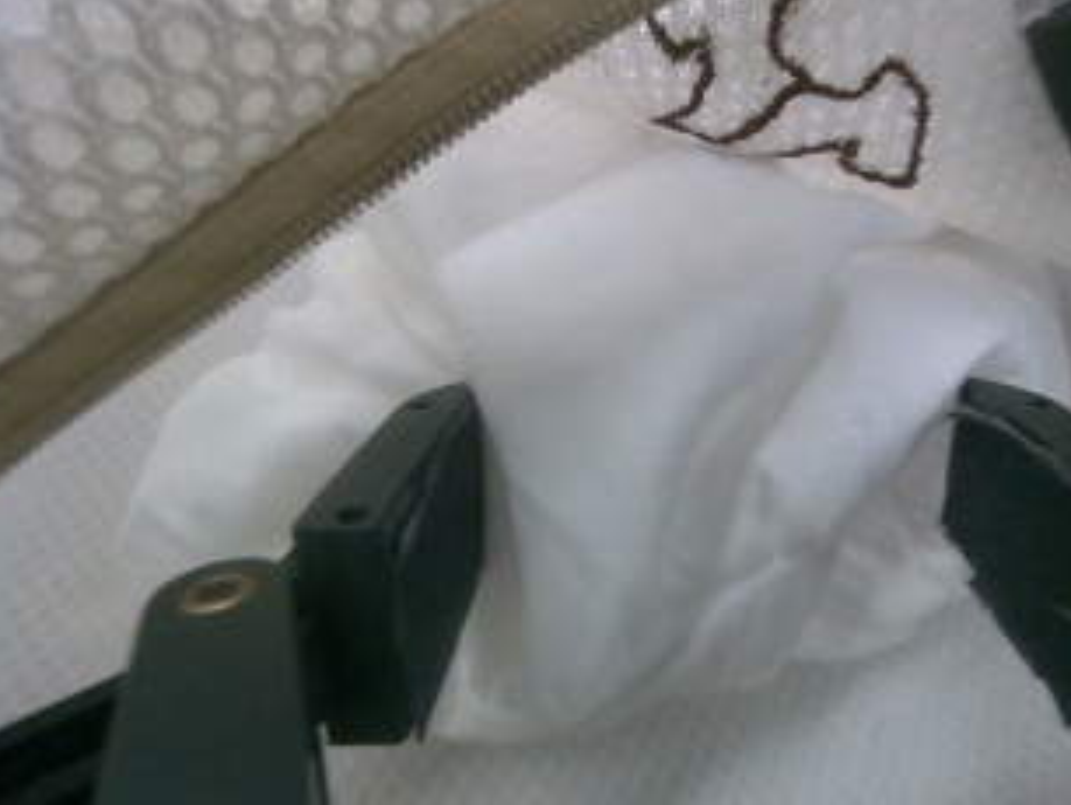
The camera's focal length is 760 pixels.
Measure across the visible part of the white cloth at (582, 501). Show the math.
True size: about 8.6 cm
Edges: (493, 741), (714, 151)
Size in the image = sqrt((714 - 493)^2 + (741 - 151)^2) = 630 px
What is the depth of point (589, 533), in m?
0.089
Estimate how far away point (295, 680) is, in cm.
5.5
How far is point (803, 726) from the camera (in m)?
0.144
